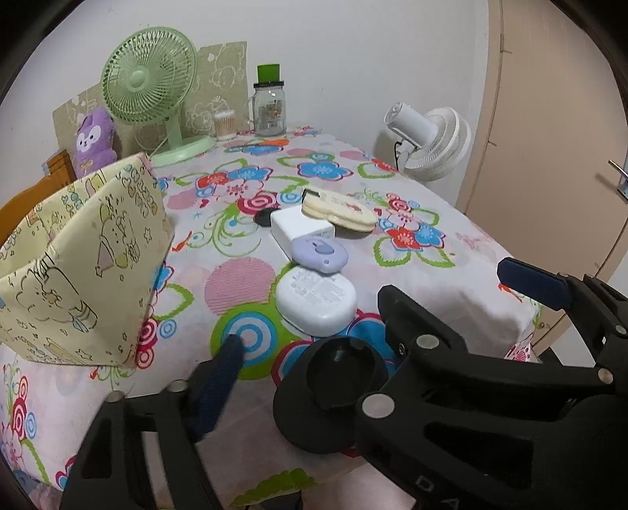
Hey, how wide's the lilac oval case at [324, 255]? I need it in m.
0.039m.
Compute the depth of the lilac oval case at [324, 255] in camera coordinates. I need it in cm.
15.3cm.
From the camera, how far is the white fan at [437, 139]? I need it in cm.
58.8cm.
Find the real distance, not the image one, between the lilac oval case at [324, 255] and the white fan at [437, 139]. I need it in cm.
69.7cm.
